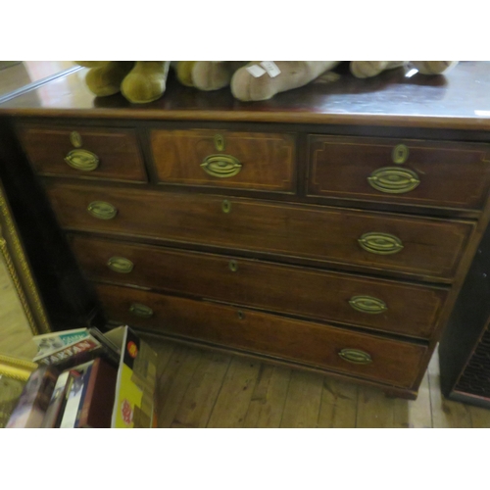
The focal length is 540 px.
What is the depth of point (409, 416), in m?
1.34
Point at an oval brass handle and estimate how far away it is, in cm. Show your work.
Location: (394, 179)
Opposite edges: (367, 179), (419, 180)
Apparent size = sqrt((419 - 367)^2 + (180 - 179)^2) = 52 px
Actual size ≈ 9.5 cm
Depth = focal length * actual size / apparent size = 540 * 9.5 / 52 = 98.7 cm
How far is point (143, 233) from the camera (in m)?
1.25
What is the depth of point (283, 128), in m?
1.00
